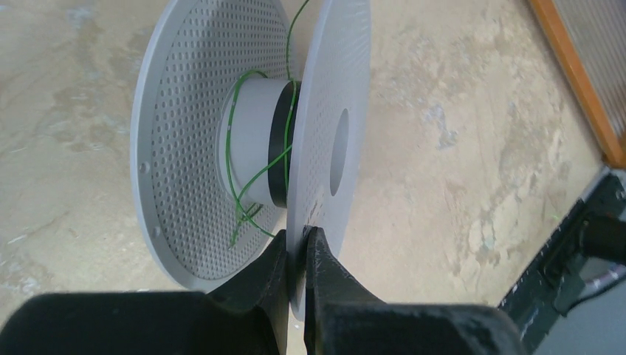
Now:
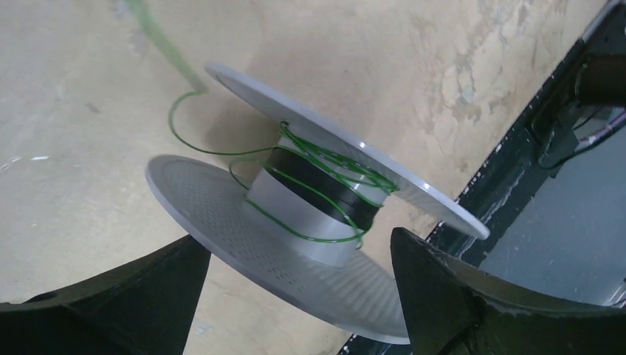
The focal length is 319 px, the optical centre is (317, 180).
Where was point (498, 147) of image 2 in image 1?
[515, 287]
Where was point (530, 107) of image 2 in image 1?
[541, 253]
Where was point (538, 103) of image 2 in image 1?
[548, 250]
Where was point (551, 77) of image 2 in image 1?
[558, 229]
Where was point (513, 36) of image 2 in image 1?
[526, 197]
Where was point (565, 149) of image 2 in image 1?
[573, 292]
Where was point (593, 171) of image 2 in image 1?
[601, 311]
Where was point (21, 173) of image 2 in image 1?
hidden
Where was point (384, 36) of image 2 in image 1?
[425, 198]
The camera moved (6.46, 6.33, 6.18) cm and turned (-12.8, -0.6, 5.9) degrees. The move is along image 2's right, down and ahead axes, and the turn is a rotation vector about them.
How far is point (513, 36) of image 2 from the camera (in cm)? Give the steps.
Same point in image 1: (526, 197)
Lens distortion: small
With the camera's turn undone = (526, 197) rotated by (12.8, 0.6, -5.9) degrees = (532, 103)
Parallax in y = 103 - 36 = 67 px
Pixels from centre = 103 - 180 = -77 px
Depth = (focal length · move down - pixels from centre · move ahead) / parallax = (319 · 6.33 - (-77) · 6.18) / 67 = (2019.27 - (-475.86)) / 67 = 2495.13 / 67 = 37.2 cm
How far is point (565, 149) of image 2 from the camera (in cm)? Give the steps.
Same point in image 1: (573, 292)
Lens distortion: small
With the camera's turn undone = (573, 292) rotated by (12.8, 0.6, -5.9) degrees = (574, 192)
Parallax in y = 192 - 149 = 43 px
Pixels from centre = 192 - 180 = 12 px
Depth = (focal length · move down - pixels from centre · move ahead) / parallax = (319 · 6.33 - 12 · 6.18) / 43 = (2019.27 - 74.16) / 43 = 1945.11 / 43 = 45.2 cm
